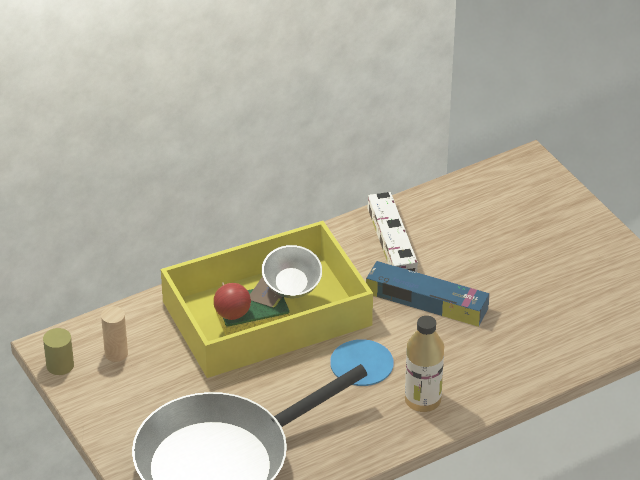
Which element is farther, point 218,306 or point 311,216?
point 311,216

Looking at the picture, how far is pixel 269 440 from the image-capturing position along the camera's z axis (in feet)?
10.885

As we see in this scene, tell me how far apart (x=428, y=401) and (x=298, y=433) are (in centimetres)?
21.5

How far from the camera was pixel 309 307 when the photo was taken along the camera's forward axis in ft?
11.696

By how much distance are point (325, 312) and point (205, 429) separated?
0.288 m

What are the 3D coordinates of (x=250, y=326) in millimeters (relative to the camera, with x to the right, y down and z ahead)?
(-116, 144, 3500)

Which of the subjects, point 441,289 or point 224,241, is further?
point 224,241

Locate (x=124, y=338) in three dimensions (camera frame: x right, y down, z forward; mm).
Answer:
(-321, 162, 3449)

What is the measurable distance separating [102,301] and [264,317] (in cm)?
60.4

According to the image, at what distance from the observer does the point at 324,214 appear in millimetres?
4188

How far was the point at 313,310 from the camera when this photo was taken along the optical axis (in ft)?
11.337

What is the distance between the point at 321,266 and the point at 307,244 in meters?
0.127

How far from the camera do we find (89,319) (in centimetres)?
354.7

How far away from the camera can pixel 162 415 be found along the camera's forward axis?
10.939 feet

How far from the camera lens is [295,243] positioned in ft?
11.869

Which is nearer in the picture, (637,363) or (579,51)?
(637,363)

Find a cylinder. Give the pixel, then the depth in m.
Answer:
(58, 351), 3.412 m

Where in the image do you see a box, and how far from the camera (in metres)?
(391, 231), 3.663 metres

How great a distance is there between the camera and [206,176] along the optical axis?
12.966 ft
